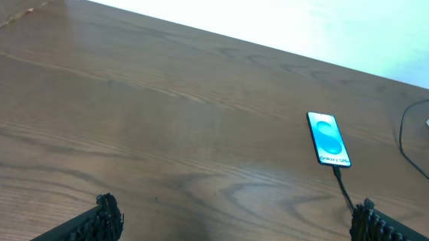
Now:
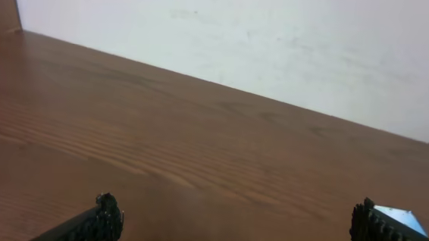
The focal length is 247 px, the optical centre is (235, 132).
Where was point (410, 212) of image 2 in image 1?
[332, 116]
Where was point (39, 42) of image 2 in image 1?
[78, 4]
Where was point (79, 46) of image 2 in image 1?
[107, 6]
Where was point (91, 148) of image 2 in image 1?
[144, 83]
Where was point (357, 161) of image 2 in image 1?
[310, 87]
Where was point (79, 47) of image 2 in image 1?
[108, 6]
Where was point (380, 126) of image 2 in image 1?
[337, 62]
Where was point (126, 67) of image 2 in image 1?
[147, 23]
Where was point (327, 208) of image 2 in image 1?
[281, 113]
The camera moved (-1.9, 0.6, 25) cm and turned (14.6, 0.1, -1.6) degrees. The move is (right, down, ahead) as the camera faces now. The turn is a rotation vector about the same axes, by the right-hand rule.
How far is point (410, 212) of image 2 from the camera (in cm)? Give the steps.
In image 1: (332, 116)
Lens distortion: small
Without the rotation = (332, 116) rotated by (-14.6, -0.1, 1.6) degrees = (333, 182)
Disparity in x = 333 - 410 = -77 px
Pixels from centre = 333 - 235 = 98 px
Depth = (focal length × move right - pixels from centre × move ahead) / disparity = (247 × (-1.9) - 98 × 25) / (-77) = (-469.3 - 2450) / (-77) = -2919.3 / (-77) = 37.9 cm
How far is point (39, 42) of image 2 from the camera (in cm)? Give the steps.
In image 1: (78, 4)
Lens distortion: small
Without the rotation = (78, 4) rotated by (-14.6, -0.1, 1.6) degrees = (94, 72)
Disparity in x = 94 - 39 = 55 px
Pixels from centre = 94 - 235 = -141 px
Depth = (focal length × move right - pixels from centre × move ahead) / disparity = (247 × (-1.9) - (-141) × 25) / 55 = (-469.3 - (-3525)) / 55 = 3055.7 / 55 = 55.6 cm
